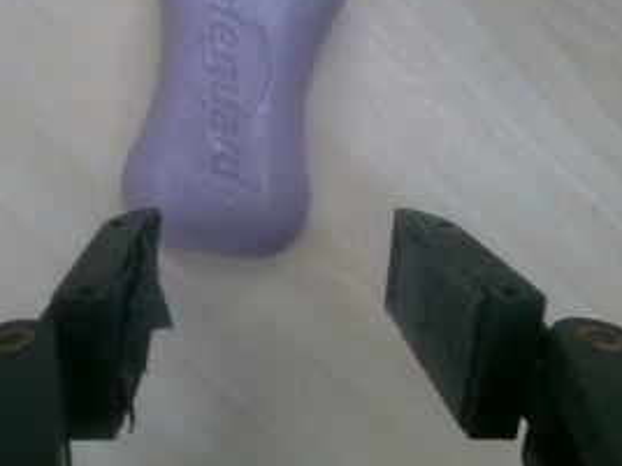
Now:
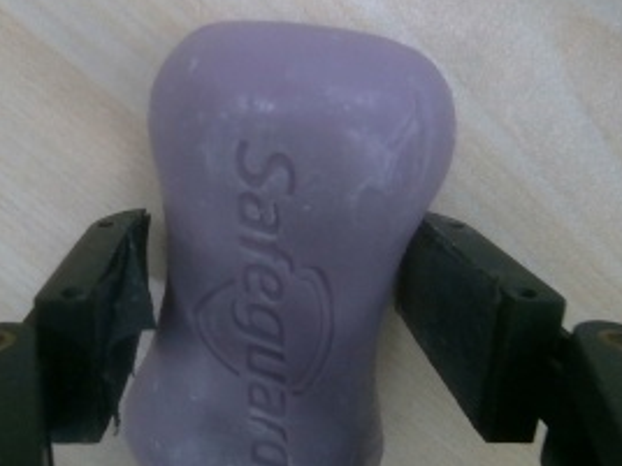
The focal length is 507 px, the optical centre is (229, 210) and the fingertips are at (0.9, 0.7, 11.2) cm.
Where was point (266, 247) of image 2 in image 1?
[225, 11]
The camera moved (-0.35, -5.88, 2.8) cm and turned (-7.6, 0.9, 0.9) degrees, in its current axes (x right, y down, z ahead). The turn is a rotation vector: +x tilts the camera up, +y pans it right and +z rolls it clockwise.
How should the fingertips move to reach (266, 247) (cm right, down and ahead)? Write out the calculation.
Same point in image 1: (225, 11)
Lens distortion: small
Without the rotation = (225, 11) rotated by (7.6, -0.9, -0.9) degrees = (213, -71)
Parallax in y = -71 - 247 = -318 px
Pixels from centre = -71 - 210 = -281 px
Depth = (focal length * move down - pixels from centre * move ahead) / parallax = (507 * (-5.88) - (-281) * 2.8) / (-318) = (-2981.16 - (-786.8)) / (-318) = -2194.36 / (-318) = 6.9 cm
Right of the camera = (x - centre x) * depth / focal length = (266 - 229) * 6.9 / 507 = 0.5 cm
Down from the camera = (y - centre y) * depth / focal length = (247 - 210) * 6.9 / 507 = 0.5 cm
From the fingertips = (right, down, depth) - fingertips = (0.5, 0.5, 6.9) - (0.9, 0.7, 11.2) = (-0.4, -0.2, -4.3) cm
Is that point where the fingertips would close? maybe
